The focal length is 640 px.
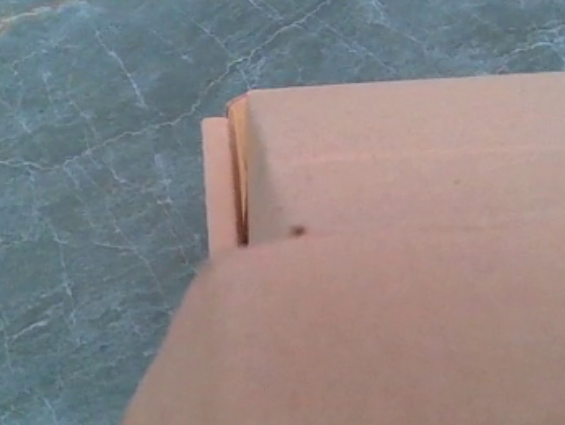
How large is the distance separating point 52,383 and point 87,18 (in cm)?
10.8

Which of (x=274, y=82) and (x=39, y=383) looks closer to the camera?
(x=39, y=383)

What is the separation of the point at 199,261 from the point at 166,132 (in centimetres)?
3.9

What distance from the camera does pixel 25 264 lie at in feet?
0.510

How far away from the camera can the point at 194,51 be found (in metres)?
0.190

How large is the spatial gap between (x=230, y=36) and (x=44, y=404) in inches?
4.51

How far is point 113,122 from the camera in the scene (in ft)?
0.578

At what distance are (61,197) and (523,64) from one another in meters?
0.139

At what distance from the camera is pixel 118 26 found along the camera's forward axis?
0.192 meters

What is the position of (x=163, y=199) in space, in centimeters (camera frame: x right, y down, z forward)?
(-3.1, -0.3, 16.6)

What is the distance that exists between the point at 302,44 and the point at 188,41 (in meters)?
0.033

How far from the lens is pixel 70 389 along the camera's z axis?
0.466 feet

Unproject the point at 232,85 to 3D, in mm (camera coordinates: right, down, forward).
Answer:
(-14, -36, 185)

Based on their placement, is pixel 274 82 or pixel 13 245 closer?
pixel 13 245

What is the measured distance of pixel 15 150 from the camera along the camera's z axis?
0.170 meters

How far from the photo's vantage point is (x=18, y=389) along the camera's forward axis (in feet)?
0.464

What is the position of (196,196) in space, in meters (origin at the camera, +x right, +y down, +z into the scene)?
(-0.022, -0.004, 0.167)

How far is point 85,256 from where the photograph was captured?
0.516ft

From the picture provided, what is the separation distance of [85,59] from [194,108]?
35 mm

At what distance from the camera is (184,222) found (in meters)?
0.163
